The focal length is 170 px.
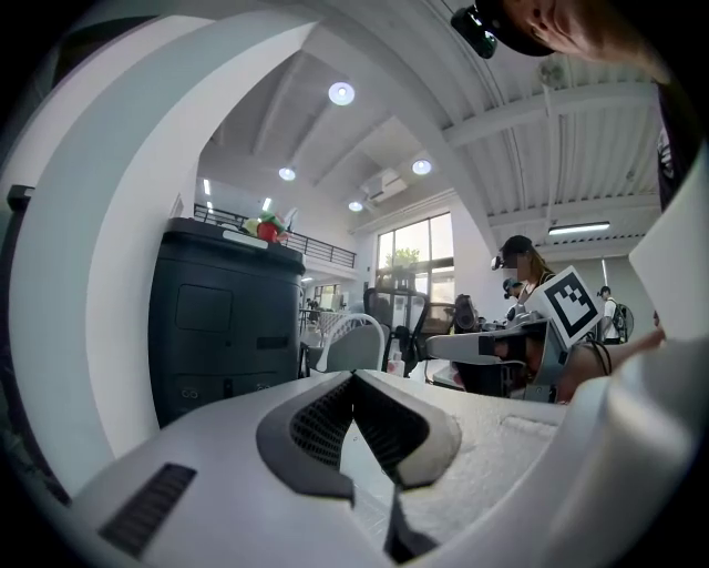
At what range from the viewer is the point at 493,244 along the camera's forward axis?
2.99 m

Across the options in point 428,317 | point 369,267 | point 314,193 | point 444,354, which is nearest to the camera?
point 444,354

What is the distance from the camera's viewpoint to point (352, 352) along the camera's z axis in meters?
0.76

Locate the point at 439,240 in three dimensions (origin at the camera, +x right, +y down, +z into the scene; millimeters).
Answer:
(2841, -1479, 5114)

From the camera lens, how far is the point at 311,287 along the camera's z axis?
6.95 meters

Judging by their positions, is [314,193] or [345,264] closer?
[314,193]

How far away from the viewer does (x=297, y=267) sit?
599 mm

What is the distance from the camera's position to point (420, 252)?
559.0 centimetres

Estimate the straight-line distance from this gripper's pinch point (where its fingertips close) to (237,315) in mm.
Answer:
485

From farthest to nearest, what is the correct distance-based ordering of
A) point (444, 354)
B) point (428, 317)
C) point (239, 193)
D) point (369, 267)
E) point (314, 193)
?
point (369, 267) > point (314, 193) > point (239, 193) > point (428, 317) > point (444, 354)

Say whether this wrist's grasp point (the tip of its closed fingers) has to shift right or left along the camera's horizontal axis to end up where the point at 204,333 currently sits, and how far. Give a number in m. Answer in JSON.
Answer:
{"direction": "left", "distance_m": 0.426}

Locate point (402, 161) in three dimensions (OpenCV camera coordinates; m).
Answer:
(1.486, -3.747, 4.306)

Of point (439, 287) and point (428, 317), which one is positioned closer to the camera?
point (428, 317)

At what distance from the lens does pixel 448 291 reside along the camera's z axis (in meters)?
4.79

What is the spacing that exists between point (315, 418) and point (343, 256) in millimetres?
7192

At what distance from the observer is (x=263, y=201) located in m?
4.98

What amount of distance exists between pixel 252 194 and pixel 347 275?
4746 mm

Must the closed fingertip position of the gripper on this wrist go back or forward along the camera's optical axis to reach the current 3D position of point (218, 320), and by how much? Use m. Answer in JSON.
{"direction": "forward", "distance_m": 0.289}

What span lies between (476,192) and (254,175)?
590.9 cm

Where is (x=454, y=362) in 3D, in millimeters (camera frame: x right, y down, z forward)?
(116, 89, 165)

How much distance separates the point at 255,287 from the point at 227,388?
32.8 centimetres

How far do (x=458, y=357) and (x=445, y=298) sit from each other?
5.46m

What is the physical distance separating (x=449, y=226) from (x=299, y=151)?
5.21 m

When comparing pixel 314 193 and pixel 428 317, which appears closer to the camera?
pixel 428 317

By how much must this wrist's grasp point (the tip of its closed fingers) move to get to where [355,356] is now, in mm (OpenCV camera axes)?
(-2, 290, 650)

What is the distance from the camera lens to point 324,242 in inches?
256.37

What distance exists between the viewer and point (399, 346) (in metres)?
1.19
